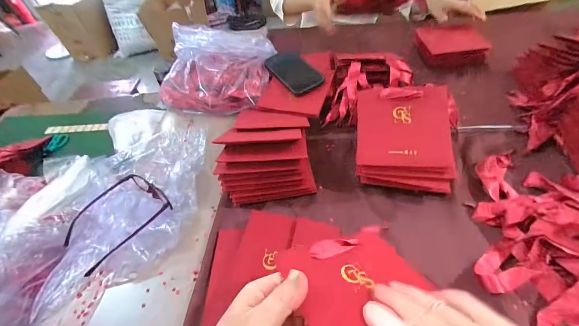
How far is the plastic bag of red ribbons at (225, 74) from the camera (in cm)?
64.6
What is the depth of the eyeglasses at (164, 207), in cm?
43.0
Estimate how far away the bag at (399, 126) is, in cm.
43.8
